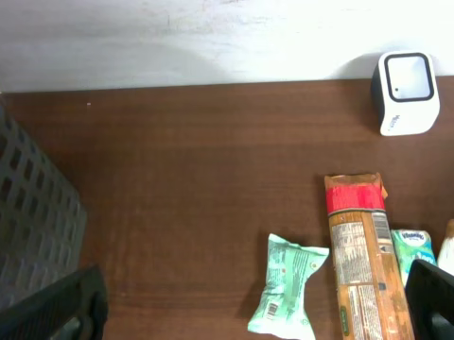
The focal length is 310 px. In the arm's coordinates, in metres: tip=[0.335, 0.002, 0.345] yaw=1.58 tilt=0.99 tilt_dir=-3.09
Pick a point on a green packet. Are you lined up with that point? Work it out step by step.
Green packet: pixel (279, 319)
Going straight down, the gripper lands at: (271, 333)
Offset right in the picture ≈ 0.010 m
Offset up in the picture ≈ 0.014 m
Picture right, in the arm's axes = (cos(yaw), sin(yaw)) = (cos(1.58), sin(1.58)) = (-0.009, 1.000)
Picture up, in the arm's axes = (-sin(yaw), cos(yaw)) = (-1.000, -0.009)
Move = offset right × picture right + offset up × picture up = 0.010 × (-0.009, 1.000) + 0.014 × (-1.000, -0.009) = (-0.014, 0.010) m
Goal = tip + move = (0.335, 0.002) + (-0.014, 0.010) = (0.321, 0.012) m
Length of the move = √((-0.014)² + 0.010²) = 0.017 m
Lined up (within 0.02 m)? 0.017 < 0.02, so yes
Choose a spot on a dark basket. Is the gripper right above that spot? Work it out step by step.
Dark basket: pixel (21, 216)
Going straight down, the gripper lands at: (271, 333)
Offset right in the picture ≈ -0.268 m
Offset up in the picture ≈ 0.102 m
Picture right, in the arm's axes = (cos(yaw), sin(yaw)) = (cos(1.58), sin(1.58)) = (-0.009, 1.000)
Picture up, in the arm's axes = (-sin(yaw), cos(yaw)) = (-1.000, -0.009)
Move = offset right × picture right + offset up × picture up = -0.268 × (-0.009, 1.000) + 0.102 × (-1.000, -0.009) = (-0.100, -0.269) m
Goal = tip + move = (0.335, 0.002) + (-0.100, -0.269) = (0.235, -0.267) m
Length of the move = √((-0.100)² + (-0.269)²) = 0.287 m
Lined up (within 0.02 m)? 0.287 ≥ 0.02, so no
